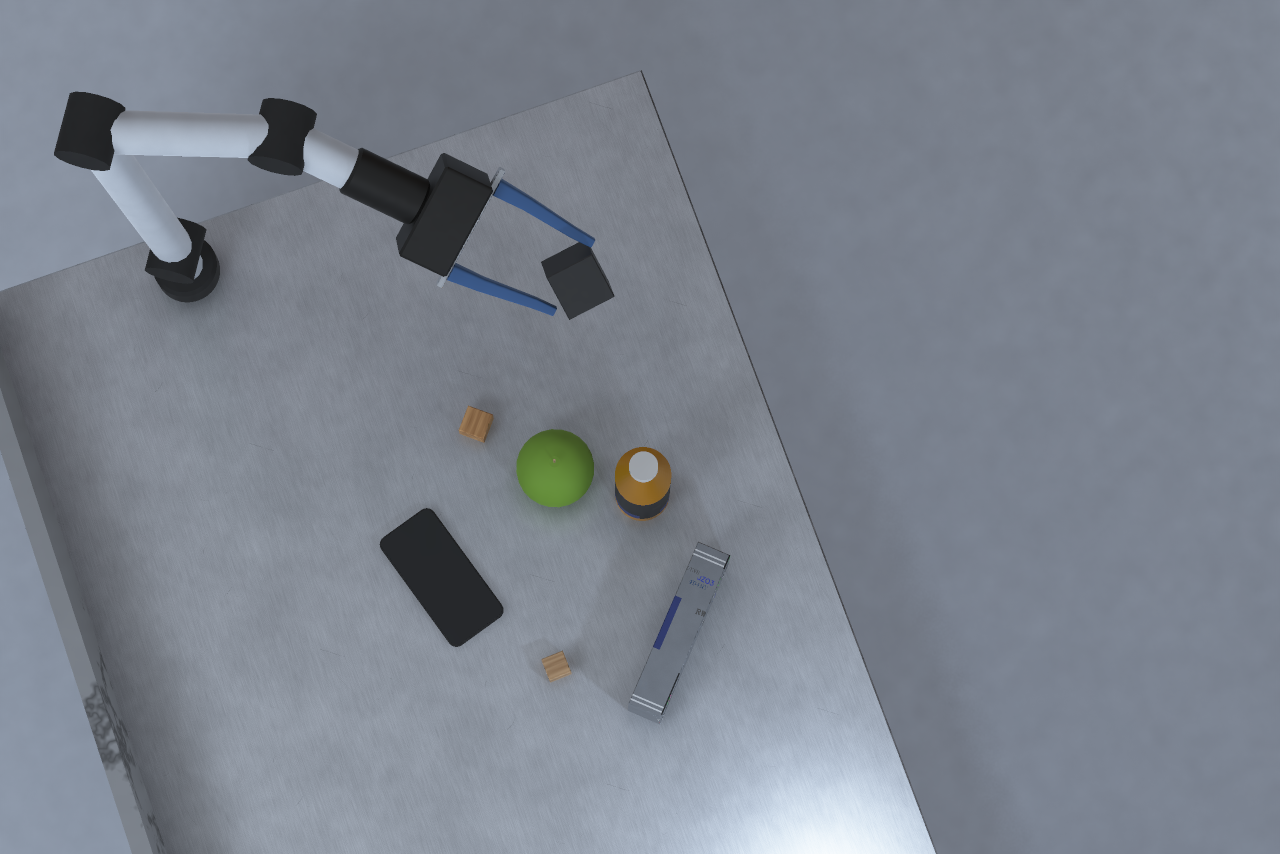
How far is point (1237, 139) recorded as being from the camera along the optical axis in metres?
4.108

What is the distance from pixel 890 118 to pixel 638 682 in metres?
1.305

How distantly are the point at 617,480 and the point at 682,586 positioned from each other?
0.435 feet

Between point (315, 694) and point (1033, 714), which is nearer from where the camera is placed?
point (315, 694)

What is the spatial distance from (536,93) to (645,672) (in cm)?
128.1

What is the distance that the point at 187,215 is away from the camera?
4.076m

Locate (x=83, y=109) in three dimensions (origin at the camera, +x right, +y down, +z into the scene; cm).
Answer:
(-51.0, -29.1, 269.3)

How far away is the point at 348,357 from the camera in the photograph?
3211 mm

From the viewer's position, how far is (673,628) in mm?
3075

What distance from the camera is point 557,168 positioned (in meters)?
3.253

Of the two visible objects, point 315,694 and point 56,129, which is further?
point 56,129

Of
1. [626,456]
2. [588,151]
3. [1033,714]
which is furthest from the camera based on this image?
[1033,714]

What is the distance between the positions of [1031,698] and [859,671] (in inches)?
34.03

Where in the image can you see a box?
[678,633]

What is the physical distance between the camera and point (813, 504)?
4005mm

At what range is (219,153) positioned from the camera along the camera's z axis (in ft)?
9.000

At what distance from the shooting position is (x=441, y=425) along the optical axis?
3.197m

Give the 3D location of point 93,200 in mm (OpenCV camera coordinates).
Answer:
(-758, -314, 4079)
